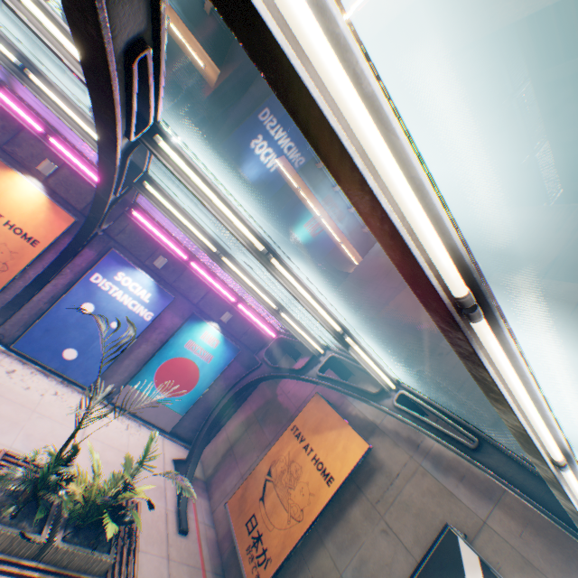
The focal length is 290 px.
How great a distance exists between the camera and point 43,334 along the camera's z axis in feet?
30.9

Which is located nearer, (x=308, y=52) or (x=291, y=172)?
(x=308, y=52)

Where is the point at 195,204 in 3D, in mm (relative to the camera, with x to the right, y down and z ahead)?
(-3639, -3287, 11250)

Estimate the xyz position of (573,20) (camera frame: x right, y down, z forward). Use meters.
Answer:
(6.34, -5.98, 6.43)

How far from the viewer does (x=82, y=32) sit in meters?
1.78

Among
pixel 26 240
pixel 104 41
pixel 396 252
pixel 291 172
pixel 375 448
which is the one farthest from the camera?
pixel 291 172

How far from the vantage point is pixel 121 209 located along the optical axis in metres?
8.80

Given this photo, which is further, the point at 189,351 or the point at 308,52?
the point at 189,351

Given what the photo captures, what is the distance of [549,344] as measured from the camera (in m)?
6.84

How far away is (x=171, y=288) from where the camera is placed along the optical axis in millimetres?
10891

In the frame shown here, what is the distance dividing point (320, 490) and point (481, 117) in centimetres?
1286

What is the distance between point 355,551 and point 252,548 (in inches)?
103

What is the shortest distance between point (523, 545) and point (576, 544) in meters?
0.76

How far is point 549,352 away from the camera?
673 centimetres

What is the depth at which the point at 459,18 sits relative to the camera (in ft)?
20.4

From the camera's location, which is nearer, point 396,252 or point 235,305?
point 396,252

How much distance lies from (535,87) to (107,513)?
1361 centimetres

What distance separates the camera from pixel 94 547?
5.41 meters

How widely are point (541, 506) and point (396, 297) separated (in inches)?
299

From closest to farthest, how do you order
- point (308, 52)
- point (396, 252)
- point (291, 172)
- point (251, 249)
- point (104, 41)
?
point (308, 52) < point (396, 252) < point (104, 41) < point (251, 249) < point (291, 172)

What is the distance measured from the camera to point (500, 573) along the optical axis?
503cm

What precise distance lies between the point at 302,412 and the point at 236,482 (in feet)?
12.7

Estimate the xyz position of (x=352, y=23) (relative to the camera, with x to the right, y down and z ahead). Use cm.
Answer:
(145, -603, 657)
